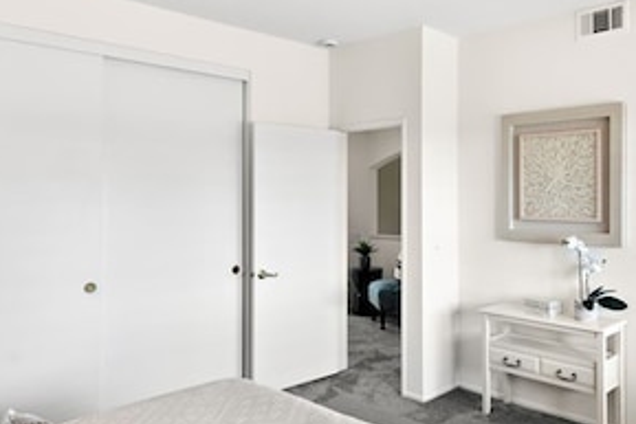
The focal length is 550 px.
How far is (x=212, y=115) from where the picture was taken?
392 cm

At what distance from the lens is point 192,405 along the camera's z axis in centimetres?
233

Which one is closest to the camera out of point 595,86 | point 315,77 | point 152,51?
point 595,86

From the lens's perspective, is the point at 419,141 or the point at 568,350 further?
the point at 419,141

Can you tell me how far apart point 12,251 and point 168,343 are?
1.01 meters

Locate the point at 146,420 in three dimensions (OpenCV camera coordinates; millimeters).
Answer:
(-585, 760, 2213)

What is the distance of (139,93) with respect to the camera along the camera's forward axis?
12.0 ft

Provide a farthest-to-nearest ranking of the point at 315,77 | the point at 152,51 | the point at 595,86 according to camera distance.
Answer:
the point at 315,77, the point at 152,51, the point at 595,86

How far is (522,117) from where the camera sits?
3.44m

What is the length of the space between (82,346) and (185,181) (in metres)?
1.11

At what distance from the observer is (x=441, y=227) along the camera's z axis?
150 inches

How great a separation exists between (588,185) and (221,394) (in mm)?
2315

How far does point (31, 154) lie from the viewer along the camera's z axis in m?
3.29

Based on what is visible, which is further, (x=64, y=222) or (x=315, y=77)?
(x=315, y=77)

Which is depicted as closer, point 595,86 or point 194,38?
point 595,86

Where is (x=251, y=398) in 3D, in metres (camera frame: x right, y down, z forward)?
(-0.23, 0.75, 2.35)

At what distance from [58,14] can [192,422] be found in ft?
7.85

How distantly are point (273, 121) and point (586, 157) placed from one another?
2203 millimetres

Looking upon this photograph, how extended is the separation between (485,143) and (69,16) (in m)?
2.59

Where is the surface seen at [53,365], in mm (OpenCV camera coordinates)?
(-1339, 818, 3344)

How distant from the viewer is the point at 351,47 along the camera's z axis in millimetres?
4239

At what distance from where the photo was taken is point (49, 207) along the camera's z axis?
3.34m

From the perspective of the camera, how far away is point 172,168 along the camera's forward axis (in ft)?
12.3
